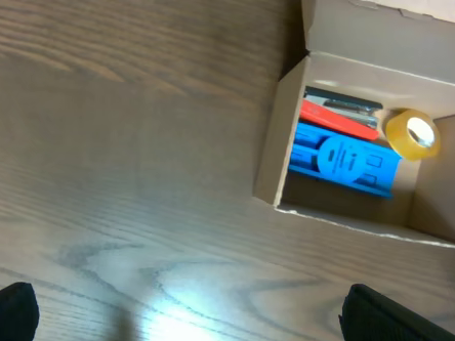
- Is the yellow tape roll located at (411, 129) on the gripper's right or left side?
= right
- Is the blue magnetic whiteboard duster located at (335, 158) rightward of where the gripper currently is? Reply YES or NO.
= YES
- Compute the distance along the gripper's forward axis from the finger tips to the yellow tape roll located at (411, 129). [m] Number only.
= 0.283
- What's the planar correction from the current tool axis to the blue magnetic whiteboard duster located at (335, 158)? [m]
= right by 0.161; down by 0.060
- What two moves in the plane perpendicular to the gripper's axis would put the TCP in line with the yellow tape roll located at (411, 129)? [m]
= right by 0.248; down by 0.033
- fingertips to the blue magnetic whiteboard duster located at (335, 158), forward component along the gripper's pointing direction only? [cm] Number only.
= 26.4
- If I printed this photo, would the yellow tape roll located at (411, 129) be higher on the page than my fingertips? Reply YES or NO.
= YES
